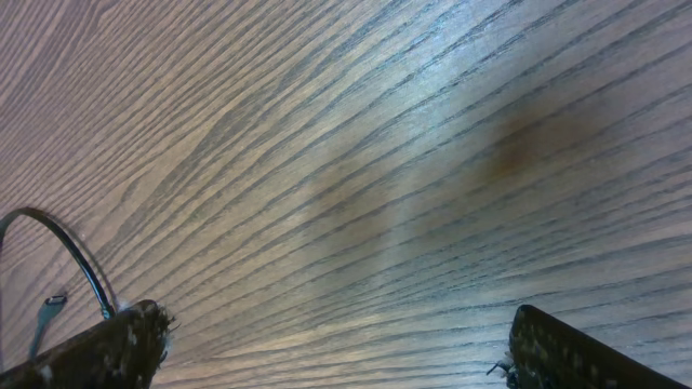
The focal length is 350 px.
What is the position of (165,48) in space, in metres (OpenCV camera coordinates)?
(-0.091, -0.075, 0.179)

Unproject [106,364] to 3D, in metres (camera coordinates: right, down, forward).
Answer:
(-0.048, 0.035, 0.070)

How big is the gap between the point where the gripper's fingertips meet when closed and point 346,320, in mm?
90

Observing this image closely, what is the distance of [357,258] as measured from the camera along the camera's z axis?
0.168 metres

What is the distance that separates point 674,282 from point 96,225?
30.5cm

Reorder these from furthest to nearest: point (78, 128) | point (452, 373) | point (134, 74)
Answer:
1. point (78, 128)
2. point (134, 74)
3. point (452, 373)

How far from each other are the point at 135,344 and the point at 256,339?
13.7 centimetres

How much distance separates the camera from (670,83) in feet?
0.364

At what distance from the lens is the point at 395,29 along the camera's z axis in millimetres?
137

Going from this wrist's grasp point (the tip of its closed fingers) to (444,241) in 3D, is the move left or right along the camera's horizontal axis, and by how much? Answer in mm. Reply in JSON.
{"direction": "right", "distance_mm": 44}

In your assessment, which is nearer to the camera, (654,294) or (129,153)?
(654,294)

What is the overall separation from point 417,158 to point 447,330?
0.264 ft

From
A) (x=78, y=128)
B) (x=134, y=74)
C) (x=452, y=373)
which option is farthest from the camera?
(x=78, y=128)

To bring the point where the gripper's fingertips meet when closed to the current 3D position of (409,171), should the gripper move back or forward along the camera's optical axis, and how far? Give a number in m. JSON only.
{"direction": "forward", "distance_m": 0.054}

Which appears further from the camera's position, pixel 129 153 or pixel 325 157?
pixel 129 153

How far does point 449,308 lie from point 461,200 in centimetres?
5.1

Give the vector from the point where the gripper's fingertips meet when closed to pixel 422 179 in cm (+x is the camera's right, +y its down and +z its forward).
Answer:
(3.4, -4.0, 5.3)

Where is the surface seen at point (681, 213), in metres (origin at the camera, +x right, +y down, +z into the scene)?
(0.115, 0.007, 0.118)

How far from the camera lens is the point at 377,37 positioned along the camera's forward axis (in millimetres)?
140

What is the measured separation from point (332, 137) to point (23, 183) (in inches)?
9.81

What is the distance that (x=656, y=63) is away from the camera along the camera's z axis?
0.111 m

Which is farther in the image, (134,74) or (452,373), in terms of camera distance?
(134,74)

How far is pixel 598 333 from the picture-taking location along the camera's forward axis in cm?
13.7

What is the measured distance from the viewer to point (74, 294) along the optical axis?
0.874 feet

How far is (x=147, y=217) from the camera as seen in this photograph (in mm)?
215

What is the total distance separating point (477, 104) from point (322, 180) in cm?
7.4

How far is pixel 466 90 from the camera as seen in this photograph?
0.133 meters
